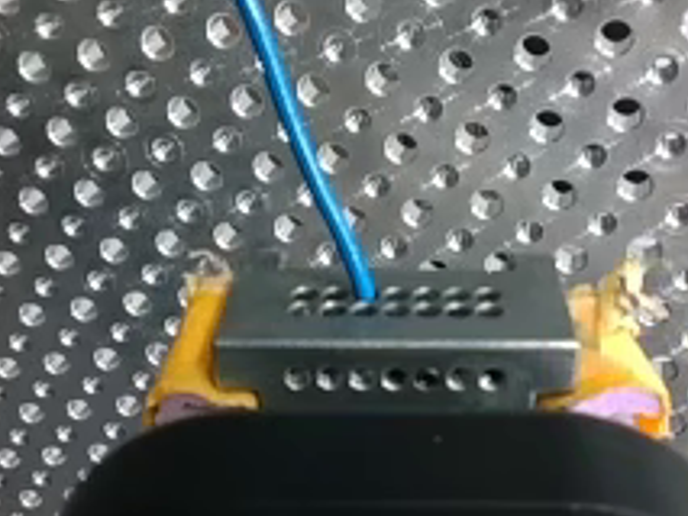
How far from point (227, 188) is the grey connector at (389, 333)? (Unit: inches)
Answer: 7.0 inches
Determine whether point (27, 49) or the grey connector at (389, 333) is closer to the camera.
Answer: The grey connector at (389, 333)
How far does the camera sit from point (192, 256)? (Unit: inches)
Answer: 11.9 inches
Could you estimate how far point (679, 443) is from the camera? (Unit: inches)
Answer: 11.4 inches
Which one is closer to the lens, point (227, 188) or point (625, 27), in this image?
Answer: Point (625, 27)
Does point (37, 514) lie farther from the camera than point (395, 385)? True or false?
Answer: True
